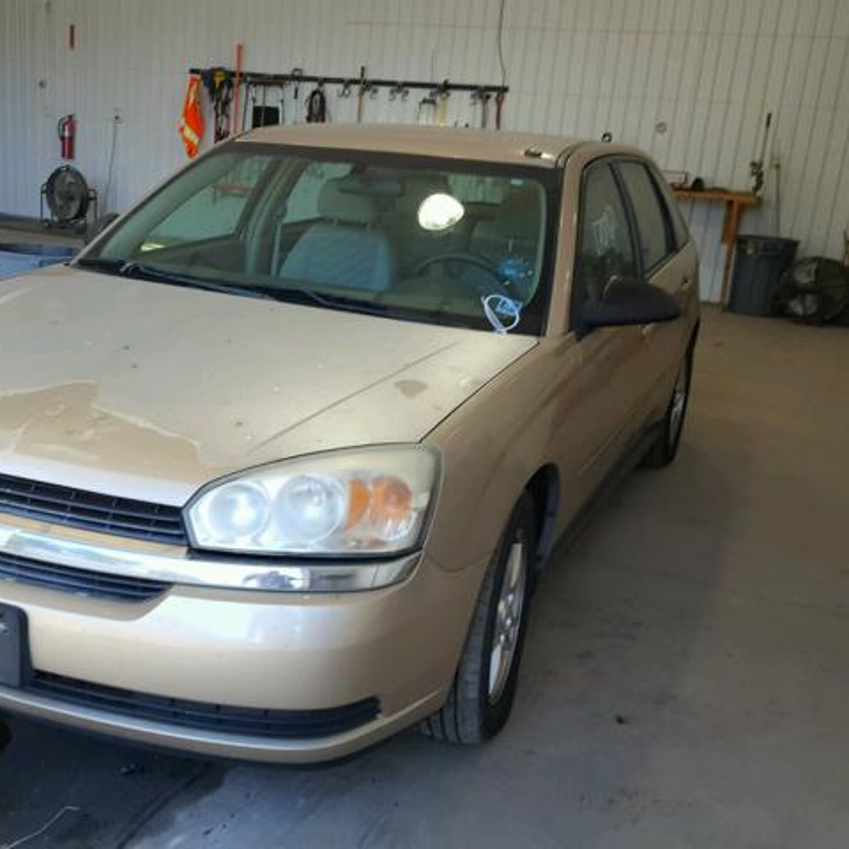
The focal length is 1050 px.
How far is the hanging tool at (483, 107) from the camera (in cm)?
1014.1
